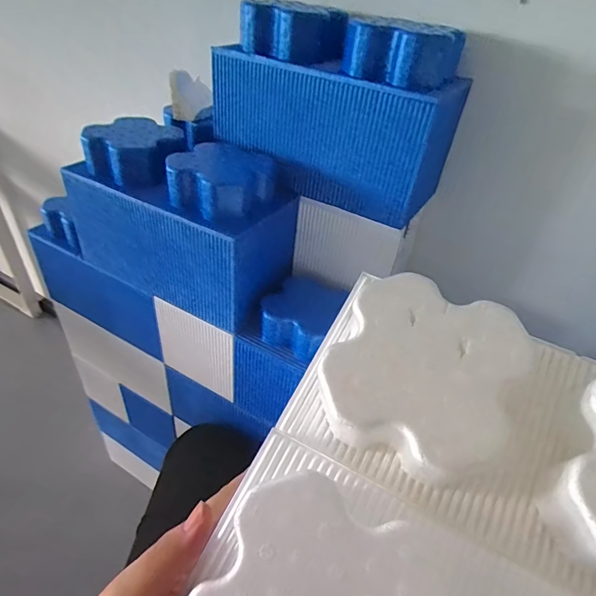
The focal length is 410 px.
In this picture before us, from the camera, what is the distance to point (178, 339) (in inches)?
27.57

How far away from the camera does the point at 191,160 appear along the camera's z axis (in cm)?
51.7

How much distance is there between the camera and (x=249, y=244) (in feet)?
1.76

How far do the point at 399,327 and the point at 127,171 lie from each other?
461 mm

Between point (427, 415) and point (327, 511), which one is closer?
point (327, 511)

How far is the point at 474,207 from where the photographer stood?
653 mm

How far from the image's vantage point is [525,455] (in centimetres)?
26.9

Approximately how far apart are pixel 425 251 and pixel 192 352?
0.43 m

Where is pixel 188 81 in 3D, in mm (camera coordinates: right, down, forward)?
(-160, -313, 625)

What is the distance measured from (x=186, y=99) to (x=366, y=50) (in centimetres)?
28.2

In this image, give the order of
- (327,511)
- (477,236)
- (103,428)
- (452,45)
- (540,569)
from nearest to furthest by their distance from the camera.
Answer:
(327,511) < (540,569) < (452,45) < (477,236) < (103,428)

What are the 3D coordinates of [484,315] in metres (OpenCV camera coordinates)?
(0.121, 0.012, 0.271)

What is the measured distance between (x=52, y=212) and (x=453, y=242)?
2.215 ft

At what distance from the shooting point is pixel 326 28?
1.735ft

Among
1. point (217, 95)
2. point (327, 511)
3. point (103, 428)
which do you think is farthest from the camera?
point (103, 428)

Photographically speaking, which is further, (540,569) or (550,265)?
(550,265)

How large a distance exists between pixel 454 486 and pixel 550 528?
5.8 cm

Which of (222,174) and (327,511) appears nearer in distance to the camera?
(327,511)

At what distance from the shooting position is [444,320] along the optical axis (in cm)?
27.2

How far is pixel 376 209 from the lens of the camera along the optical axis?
54.5 centimetres

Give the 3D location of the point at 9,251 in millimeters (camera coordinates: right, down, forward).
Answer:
(-1202, -190, 1719)

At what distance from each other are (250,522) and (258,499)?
12 mm

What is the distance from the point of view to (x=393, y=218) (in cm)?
53.5
